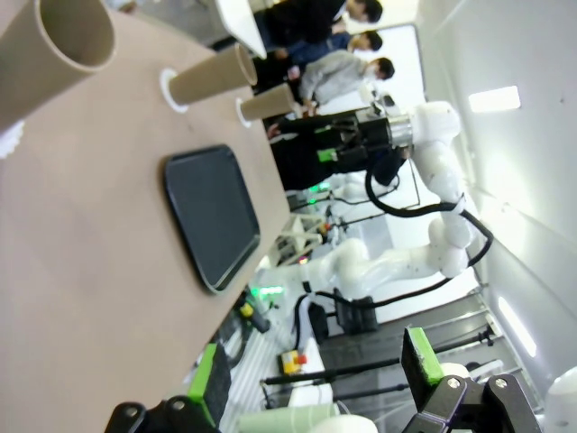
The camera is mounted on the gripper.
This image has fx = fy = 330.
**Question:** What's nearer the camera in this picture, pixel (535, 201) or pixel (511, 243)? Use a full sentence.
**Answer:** Of pixel (535, 201) and pixel (511, 243), the lower depth value goes to pixel (535, 201).

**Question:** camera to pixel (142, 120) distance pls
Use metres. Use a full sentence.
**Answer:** Pixel (142, 120) has a depth from the camera of 0.48 m.

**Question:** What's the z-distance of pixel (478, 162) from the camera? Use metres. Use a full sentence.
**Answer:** The camera sees pixel (478, 162) at a depth of 3.53 m.

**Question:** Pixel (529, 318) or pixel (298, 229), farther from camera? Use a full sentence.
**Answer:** Depth comparison of pixel (529, 318) and pixel (298, 229): the farther is pixel (529, 318).

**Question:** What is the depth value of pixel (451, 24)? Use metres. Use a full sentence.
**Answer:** Looking through the camera, pixel (451, 24) is about 2.88 m away.

